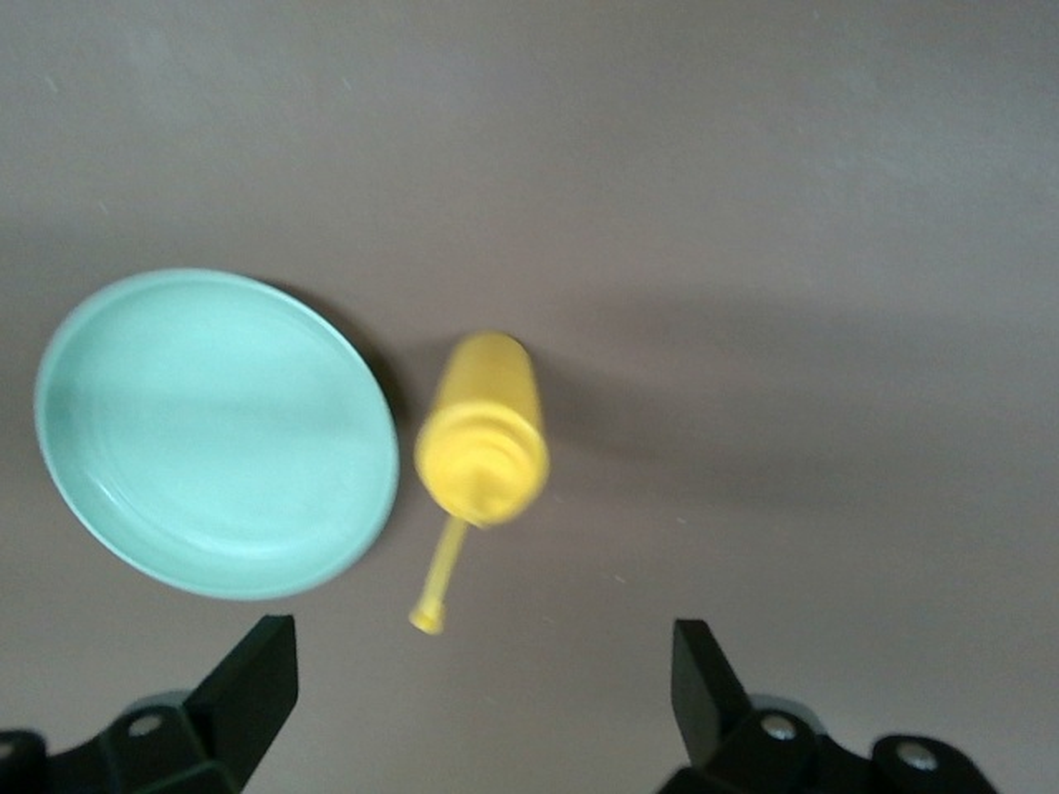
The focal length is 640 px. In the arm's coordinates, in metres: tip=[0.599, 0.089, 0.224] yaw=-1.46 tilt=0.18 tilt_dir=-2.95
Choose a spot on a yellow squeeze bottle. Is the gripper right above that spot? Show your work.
Yellow squeeze bottle: at (480, 447)
Where the gripper would land: (498, 501)
Offset right in the picture: about -0.006 m
Offset up in the picture: about 0.023 m
Picture right, in the arm's axes = (cos(yaw), sin(yaw)) = (cos(-1.46), sin(-1.46)) = (0.111, -0.994)
Picture up, in the arm's axes = (-sin(yaw), cos(yaw)) = (0.994, 0.111)
Move = offset right * picture right + offset up * picture up = -0.006 * (0.111, -0.994) + 0.023 * (0.994, 0.111) = (0.022, 0.009) m
Target = tip + move = (0.599, 0.089) + (0.022, 0.009) = (0.621, 0.098) m
Distance to move = sqrt(0.022^2 + 0.009^2) = 0.024 m
Lined up (within 0.02 m)? 0.024 >= 0.02, so no
